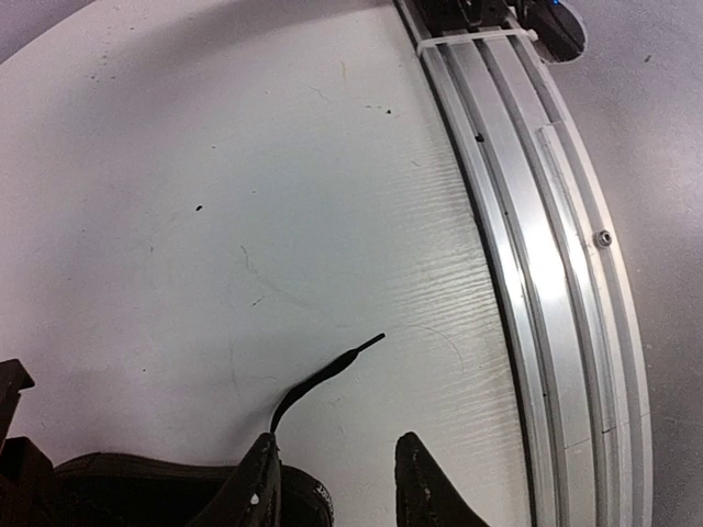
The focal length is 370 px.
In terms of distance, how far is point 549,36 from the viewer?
23.3cm

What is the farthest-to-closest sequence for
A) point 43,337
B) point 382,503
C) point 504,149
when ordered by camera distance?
point 43,337 > point 504,149 > point 382,503

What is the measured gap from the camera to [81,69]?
0.298m

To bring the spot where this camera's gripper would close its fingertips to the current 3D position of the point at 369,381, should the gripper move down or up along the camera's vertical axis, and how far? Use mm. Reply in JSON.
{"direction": "down", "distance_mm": 23}

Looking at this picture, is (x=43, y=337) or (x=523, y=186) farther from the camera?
(x=43, y=337)

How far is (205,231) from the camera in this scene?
0.243m

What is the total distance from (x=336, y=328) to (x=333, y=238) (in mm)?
56

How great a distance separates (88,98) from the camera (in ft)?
0.939

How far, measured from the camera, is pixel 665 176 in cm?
20.3

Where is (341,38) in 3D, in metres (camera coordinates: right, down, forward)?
(-0.001, -0.173, 0.263)

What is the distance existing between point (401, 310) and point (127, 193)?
22.2 centimetres

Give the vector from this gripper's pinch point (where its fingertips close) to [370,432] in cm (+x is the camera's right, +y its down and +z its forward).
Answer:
(1.7, 5.4, 11.4)

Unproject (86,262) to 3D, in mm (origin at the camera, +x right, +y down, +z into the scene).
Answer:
(-204, 5, 251)

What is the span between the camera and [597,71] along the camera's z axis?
0.224 metres

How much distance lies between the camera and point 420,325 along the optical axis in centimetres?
21.7

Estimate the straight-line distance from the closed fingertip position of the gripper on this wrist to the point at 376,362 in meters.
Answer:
0.124

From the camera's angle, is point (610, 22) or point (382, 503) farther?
point (610, 22)

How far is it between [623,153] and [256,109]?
0.273 m

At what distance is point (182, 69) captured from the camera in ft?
0.903

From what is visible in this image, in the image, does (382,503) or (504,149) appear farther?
(504,149)

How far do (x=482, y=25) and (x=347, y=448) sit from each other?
31.4 cm

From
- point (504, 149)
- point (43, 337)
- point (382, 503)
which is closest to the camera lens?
point (382, 503)

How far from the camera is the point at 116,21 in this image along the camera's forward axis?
306 millimetres

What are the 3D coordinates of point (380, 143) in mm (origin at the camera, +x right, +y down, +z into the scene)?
(26, -76, 242)

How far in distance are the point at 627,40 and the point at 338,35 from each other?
0.260m

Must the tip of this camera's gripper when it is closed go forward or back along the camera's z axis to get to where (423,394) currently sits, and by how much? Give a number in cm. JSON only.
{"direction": "forward", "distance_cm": 11.6}

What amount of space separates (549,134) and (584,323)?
0.127m
